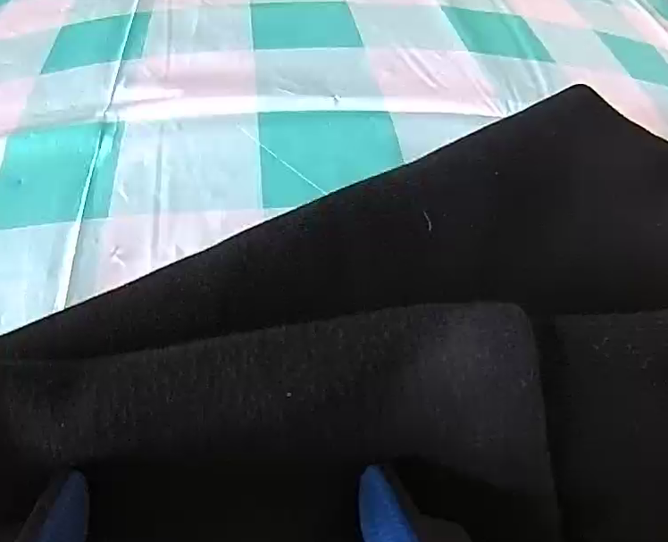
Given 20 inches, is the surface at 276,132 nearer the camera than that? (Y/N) Y.
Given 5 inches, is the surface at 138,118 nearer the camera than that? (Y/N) N.
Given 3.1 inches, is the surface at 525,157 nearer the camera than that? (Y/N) N.
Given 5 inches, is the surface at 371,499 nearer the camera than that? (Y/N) Y.
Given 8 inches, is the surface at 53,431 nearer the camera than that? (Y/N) Y.
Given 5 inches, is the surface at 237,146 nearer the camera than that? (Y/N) N.
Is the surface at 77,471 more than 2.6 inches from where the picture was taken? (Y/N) Y.
